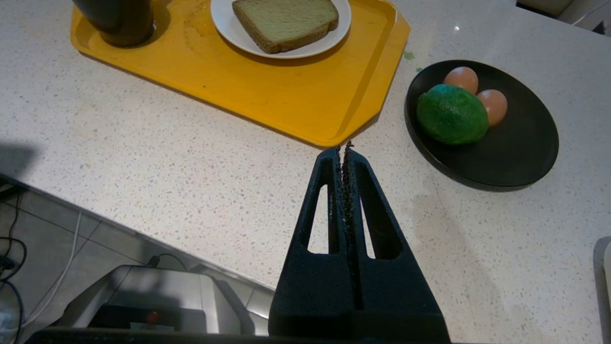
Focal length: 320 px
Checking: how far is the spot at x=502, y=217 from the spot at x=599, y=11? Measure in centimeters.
172.9 centimeters.

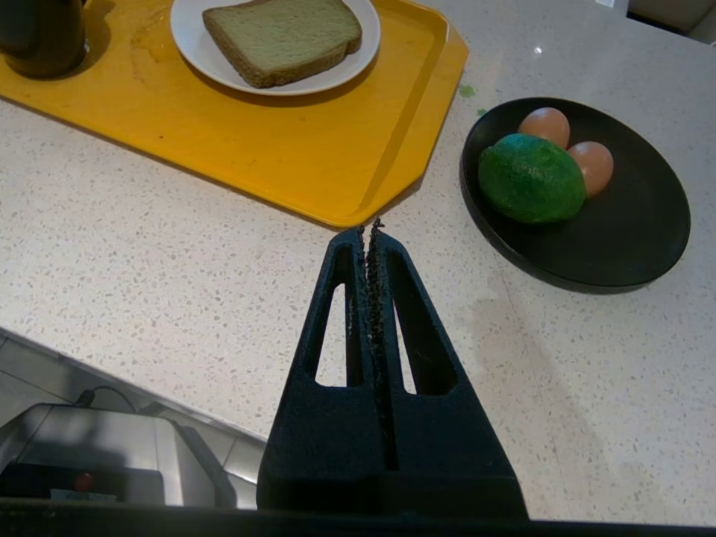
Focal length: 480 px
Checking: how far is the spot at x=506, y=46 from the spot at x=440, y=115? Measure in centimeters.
17.4 centimeters.

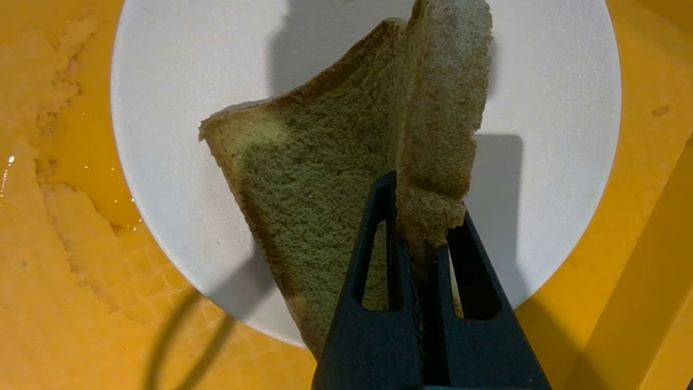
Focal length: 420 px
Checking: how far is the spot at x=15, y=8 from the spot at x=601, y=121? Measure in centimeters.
23.3 centimeters.

